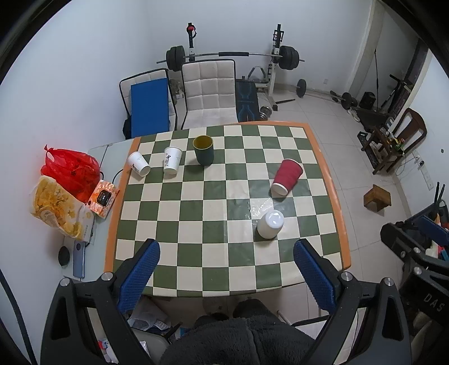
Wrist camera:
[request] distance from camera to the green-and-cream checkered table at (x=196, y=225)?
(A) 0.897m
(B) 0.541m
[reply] (B) 0.541m
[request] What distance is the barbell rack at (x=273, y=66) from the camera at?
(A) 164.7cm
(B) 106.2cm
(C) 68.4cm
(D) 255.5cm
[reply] (A) 164.7cm
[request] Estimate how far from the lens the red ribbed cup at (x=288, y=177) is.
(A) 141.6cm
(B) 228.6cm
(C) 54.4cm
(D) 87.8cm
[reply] (C) 54.4cm
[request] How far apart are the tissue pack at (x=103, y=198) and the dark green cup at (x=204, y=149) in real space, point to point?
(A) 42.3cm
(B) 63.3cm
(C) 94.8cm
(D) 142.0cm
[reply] (A) 42.3cm
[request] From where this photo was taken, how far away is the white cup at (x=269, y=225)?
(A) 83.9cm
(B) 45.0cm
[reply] (B) 45.0cm
